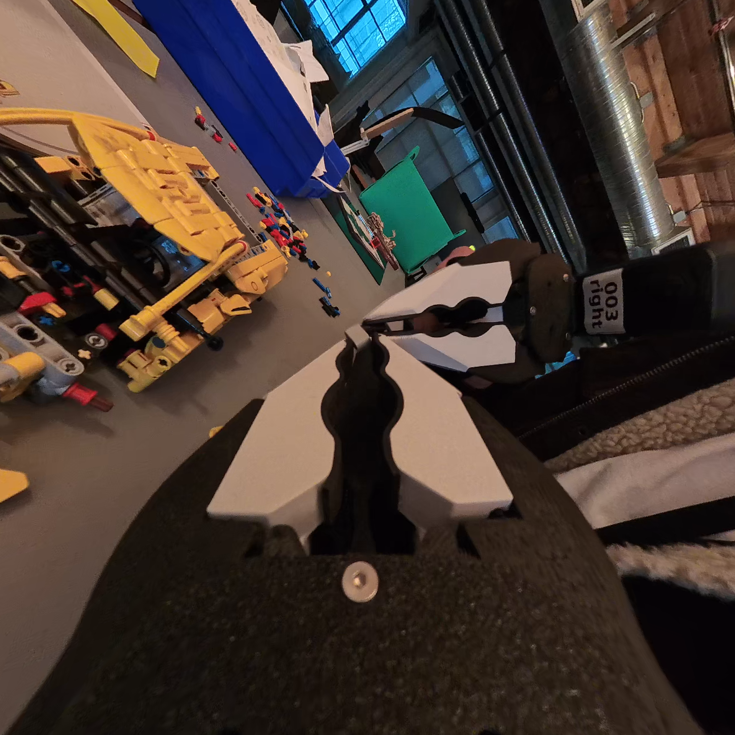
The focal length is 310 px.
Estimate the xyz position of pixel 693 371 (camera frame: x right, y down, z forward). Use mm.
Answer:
(238, 3, 225)

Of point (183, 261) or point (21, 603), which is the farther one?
point (183, 261)

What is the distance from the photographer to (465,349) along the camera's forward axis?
0.180 metres

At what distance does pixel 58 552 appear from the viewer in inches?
4.22

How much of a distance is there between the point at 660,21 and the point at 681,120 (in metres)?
0.858

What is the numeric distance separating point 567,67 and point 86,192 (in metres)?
4.069

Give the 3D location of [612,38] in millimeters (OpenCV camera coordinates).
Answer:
(1932, -2600, 2434)

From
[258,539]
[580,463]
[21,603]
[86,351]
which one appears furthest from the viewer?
[580,463]

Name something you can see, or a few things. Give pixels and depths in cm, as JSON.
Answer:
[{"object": "blue bin", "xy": [246, 87], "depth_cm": 40.2}, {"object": "partly built yellow lego car", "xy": [159, 222], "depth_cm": 13.2}]

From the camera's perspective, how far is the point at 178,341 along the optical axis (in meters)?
0.140

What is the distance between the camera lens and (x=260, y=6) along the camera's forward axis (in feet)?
3.602

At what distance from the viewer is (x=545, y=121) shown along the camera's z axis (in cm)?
428.7

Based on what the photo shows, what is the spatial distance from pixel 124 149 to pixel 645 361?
37.5 centimetres

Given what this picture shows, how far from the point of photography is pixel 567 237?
4.919m

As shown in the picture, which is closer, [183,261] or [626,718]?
[626,718]

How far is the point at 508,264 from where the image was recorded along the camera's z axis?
7.56 inches

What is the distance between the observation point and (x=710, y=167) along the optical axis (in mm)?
2587

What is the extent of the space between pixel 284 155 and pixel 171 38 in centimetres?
18.5
